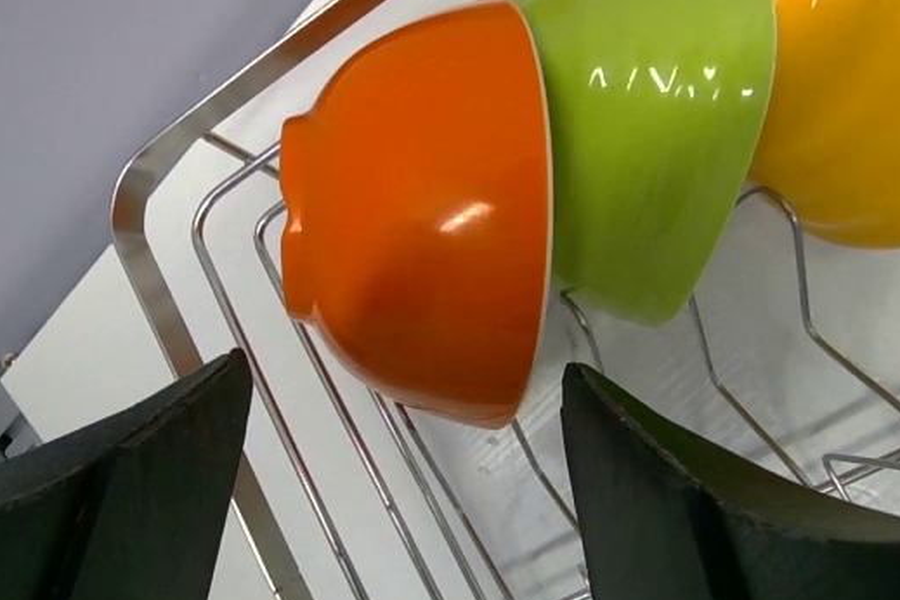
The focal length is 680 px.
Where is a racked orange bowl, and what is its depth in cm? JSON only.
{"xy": [418, 214], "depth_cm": 14.5}
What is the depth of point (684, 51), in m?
0.139
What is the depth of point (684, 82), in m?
0.139
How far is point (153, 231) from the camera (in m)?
0.326
